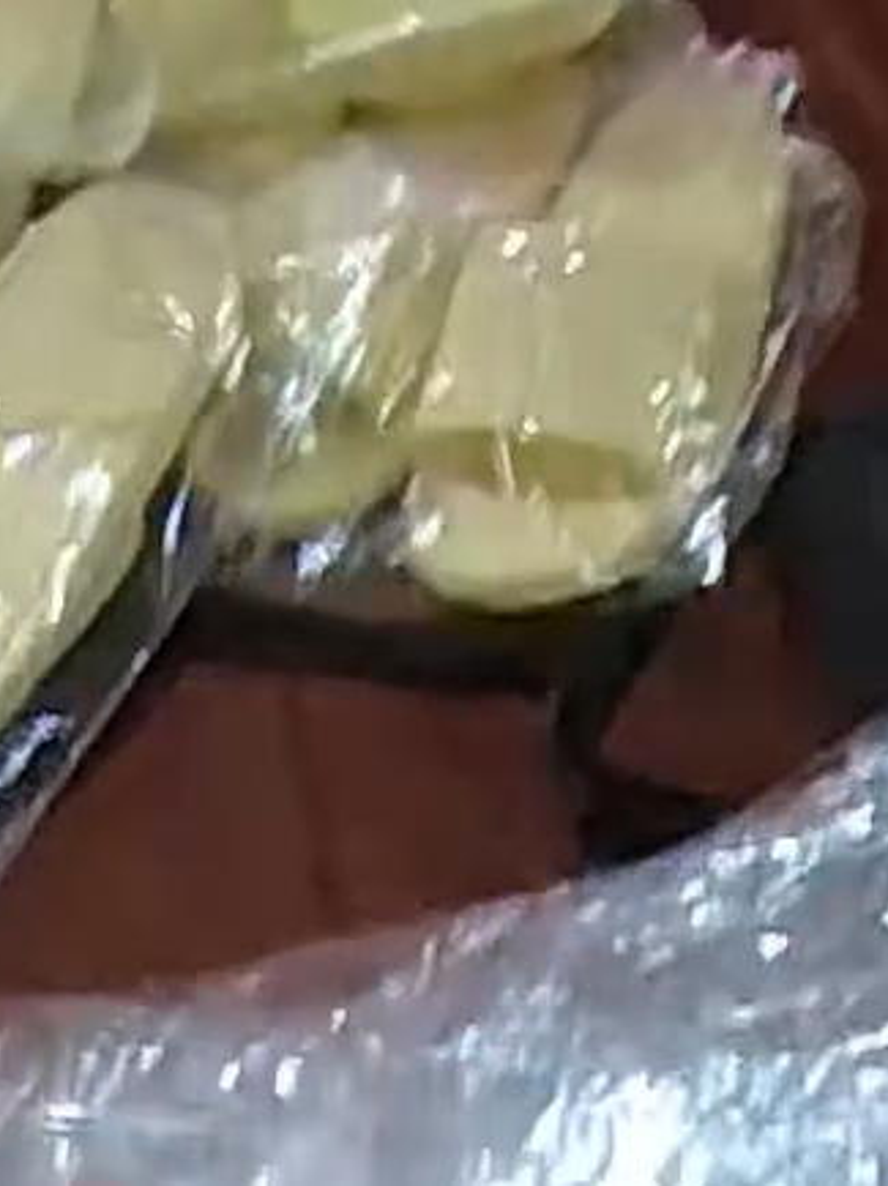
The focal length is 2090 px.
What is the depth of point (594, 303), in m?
0.730
